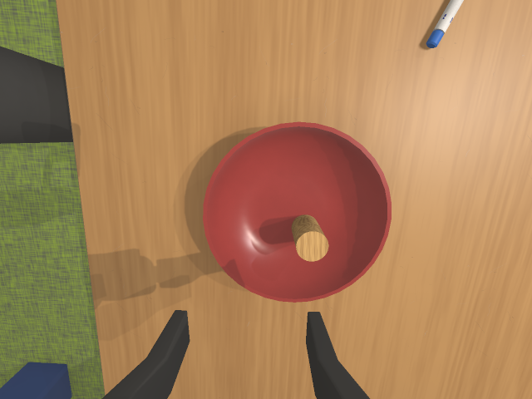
- Let me know the depth of the spot at column 411, row 163. [millimetres]
- approx. 212 millimeters
- Does the end effector need a leftward or rightward shift to align with the bowl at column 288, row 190?
- right
- To get my fingers lined up with the spot at column 411, row 163, which way and how far do I move sideways in millimetres?
- right 129 millimeters
- What is the lateral distance, with direction, from the gripper tips to the cylinder in millimetres?
- right 40 millimeters
- What's the vertical misalignment between the gripper heading and the cylinder, seen in the wrist cam in millimetres?
- up 26 millimeters
